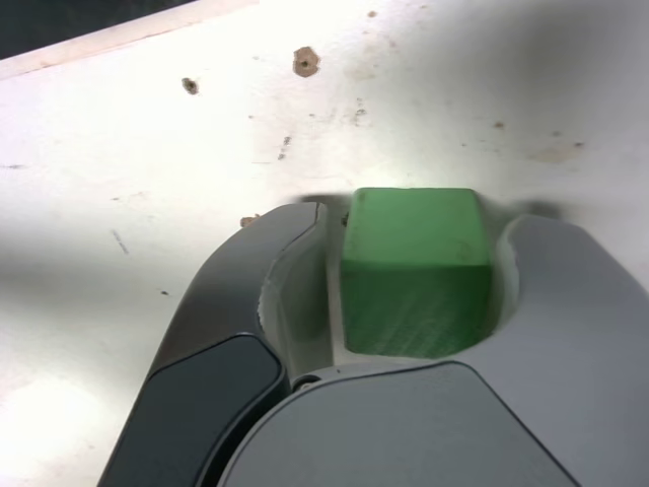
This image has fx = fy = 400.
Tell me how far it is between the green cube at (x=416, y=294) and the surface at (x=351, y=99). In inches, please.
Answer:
approximately 2.4 inches
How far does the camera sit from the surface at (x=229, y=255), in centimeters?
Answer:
approximately 9.4 centimeters
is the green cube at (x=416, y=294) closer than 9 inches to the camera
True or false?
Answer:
true
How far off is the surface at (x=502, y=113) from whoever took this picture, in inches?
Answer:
approximately 4.5 inches
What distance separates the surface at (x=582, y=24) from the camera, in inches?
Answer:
approximately 3.9 inches
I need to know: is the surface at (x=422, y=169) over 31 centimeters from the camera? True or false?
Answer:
false
